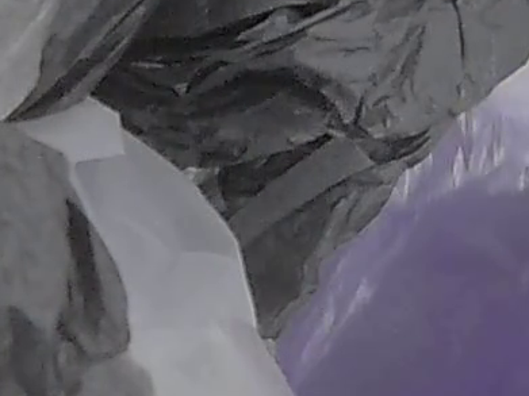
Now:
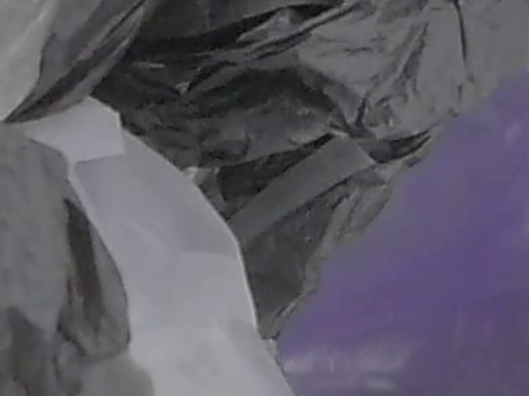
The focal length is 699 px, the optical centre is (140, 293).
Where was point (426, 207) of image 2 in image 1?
[445, 340]
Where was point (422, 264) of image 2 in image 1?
[442, 394]
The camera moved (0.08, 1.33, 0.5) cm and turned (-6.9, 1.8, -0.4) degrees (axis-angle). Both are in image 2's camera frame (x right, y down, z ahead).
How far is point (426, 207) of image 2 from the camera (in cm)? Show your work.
In image 1: (445, 340)
Lens distortion: too large to triangulate
Estimated depth ≈ 16.6 cm
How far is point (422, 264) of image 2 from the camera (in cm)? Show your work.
In image 1: (442, 394)
Lens distortion: too large to triangulate
Estimated depth ≈ 17.2 cm
